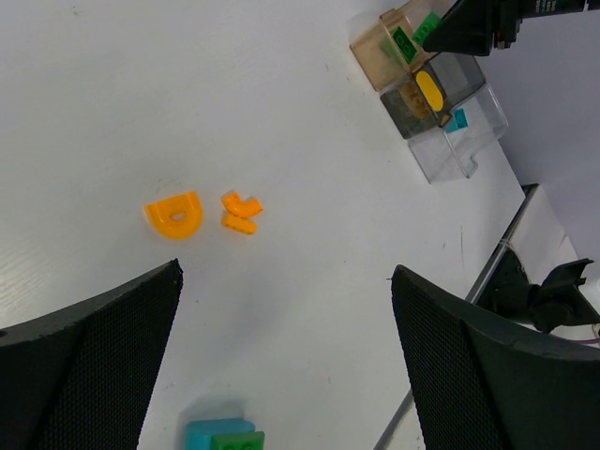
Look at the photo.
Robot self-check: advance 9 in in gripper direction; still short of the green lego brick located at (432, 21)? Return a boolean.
true
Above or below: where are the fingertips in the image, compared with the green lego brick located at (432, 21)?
below
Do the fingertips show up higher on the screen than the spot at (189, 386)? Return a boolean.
true
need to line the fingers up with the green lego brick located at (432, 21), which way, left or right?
right
